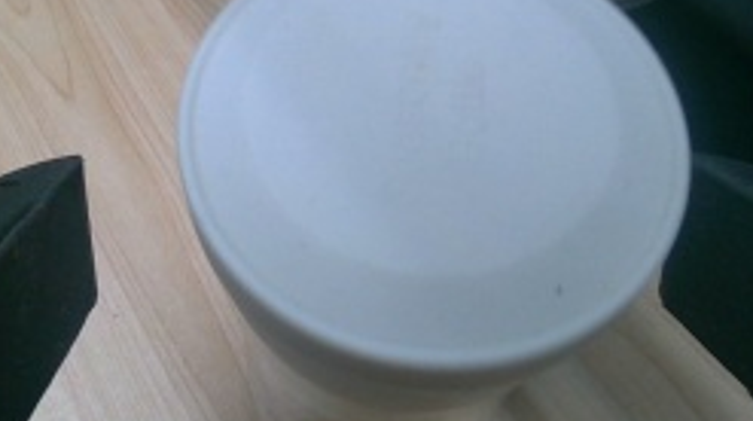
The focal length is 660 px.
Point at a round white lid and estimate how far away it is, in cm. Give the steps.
Position in the image: (437, 160)
Opposite edges: (181, 151), (687, 151)
Apparent size = 687 − 181 = 506 px
Physical size ≈ 5.4 cm
Depth = focal length × physical size / apparent size = 660 × 5.4 / 506 = 7.0 cm
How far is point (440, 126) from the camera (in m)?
0.07
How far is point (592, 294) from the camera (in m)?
0.06
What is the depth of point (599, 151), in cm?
7.0
